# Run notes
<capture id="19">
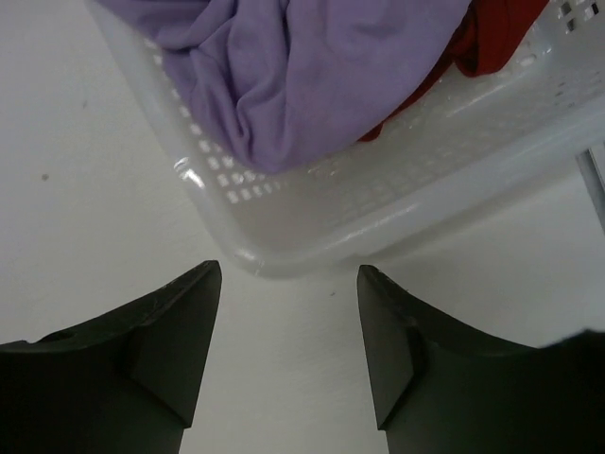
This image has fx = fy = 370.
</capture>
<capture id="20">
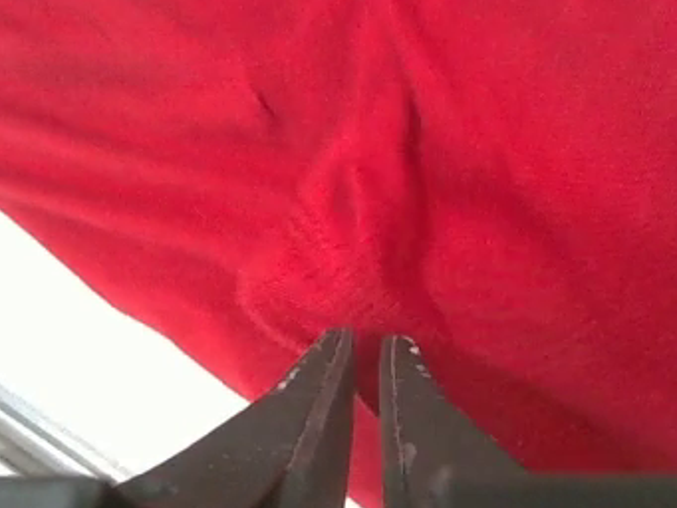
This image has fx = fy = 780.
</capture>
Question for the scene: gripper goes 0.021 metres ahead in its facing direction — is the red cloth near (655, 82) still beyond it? yes
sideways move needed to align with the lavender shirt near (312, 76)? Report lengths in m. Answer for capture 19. right 0.010 metres
